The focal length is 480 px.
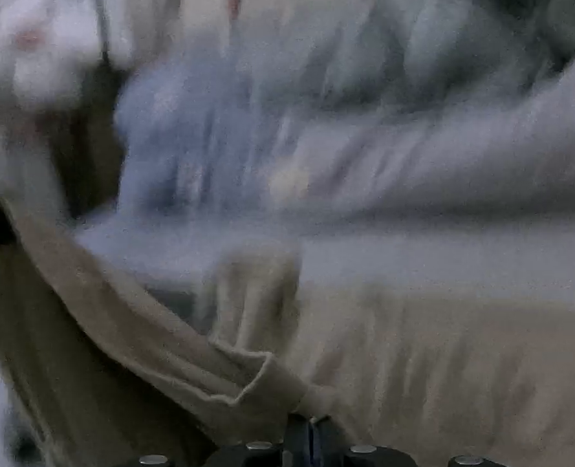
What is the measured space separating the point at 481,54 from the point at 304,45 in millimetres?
320

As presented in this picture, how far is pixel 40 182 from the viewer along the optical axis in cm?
131.9

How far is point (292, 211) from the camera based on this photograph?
2.466 feet

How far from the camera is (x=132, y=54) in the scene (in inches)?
63.82

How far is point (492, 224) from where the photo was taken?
2.174ft

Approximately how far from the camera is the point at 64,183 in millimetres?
1416

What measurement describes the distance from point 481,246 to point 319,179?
0.256 metres

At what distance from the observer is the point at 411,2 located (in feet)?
2.446

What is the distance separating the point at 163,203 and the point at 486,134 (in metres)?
0.610

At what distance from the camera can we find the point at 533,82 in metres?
0.619

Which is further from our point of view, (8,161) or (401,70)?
(8,161)

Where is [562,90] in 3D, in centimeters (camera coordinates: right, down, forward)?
(37.4, -21.3, 58.0)

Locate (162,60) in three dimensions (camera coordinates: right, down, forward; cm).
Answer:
(-43.2, -61.2, 158.9)

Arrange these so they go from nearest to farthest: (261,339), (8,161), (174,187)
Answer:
(261,339)
(174,187)
(8,161)

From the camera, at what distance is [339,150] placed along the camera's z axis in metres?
0.733

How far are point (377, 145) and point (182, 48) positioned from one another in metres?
1.087

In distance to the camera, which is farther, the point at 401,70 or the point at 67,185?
the point at 67,185

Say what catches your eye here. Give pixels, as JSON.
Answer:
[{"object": "beige garment", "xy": [444, 355]}]
